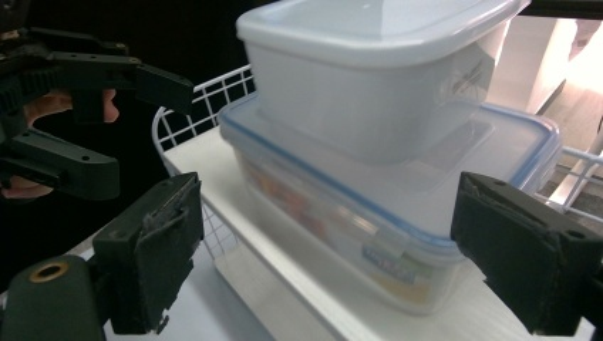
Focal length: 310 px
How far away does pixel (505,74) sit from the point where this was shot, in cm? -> roughly 133.0 cm
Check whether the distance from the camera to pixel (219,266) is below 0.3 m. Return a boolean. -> false
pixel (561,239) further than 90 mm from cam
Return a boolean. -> false
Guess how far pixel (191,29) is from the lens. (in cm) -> roughly 102.2 cm
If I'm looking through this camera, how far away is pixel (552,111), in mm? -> roughly 1693 mm
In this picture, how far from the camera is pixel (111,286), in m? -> roughly 0.063 m
